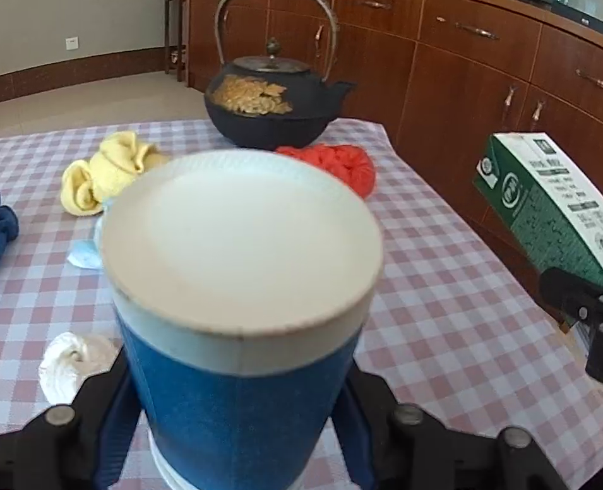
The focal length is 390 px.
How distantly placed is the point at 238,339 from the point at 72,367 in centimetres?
14.5

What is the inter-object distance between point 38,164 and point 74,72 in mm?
2336

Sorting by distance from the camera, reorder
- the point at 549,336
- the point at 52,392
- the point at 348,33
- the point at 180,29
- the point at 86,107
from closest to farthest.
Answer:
the point at 52,392
the point at 549,336
the point at 348,33
the point at 86,107
the point at 180,29

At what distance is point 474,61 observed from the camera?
0.923 m

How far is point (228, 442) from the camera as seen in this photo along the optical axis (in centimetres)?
7.1

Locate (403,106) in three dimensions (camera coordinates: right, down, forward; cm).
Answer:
(34.1, -44.0, 116.4)

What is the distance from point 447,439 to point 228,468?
50 millimetres

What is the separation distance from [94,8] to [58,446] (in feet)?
8.992

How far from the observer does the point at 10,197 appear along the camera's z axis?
0.958ft

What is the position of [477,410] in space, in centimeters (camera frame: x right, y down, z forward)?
(10.6, 9.4, 19.4)

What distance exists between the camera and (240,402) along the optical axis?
2.44 inches

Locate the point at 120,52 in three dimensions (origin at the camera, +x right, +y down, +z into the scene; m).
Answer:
(-1.187, -1.341, 2.194)

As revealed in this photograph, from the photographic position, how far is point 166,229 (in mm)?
66

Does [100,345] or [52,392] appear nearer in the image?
[52,392]

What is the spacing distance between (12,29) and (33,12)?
169 mm

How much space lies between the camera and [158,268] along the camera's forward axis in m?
0.059

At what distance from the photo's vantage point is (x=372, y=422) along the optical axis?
0.258 ft

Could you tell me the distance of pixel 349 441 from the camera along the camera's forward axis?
8.5 centimetres

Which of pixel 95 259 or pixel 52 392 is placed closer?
pixel 52 392

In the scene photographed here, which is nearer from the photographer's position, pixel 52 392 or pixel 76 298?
pixel 52 392

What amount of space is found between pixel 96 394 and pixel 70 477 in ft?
0.080

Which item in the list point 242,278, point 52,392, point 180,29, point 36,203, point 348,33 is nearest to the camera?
point 242,278

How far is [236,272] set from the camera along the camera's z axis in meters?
0.061
